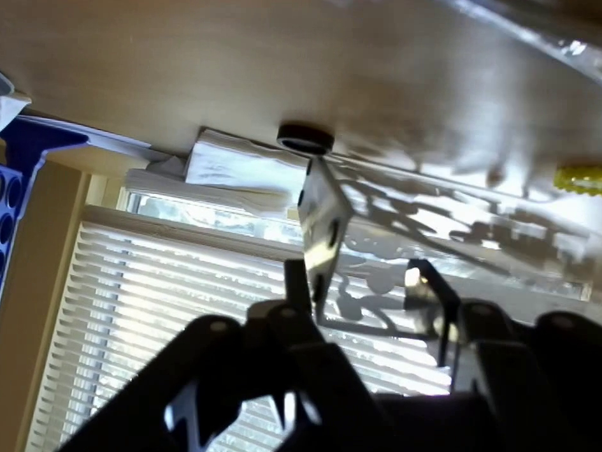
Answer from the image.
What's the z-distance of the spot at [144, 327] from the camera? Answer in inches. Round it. Close to 32 in.
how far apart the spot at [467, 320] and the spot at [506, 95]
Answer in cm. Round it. It's about 9 cm.
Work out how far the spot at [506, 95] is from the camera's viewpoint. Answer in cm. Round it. 17 cm, roughly.
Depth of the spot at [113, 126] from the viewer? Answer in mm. 351 mm.
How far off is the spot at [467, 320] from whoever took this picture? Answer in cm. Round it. It's roughly 12 cm from the lens.
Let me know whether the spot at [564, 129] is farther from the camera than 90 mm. yes
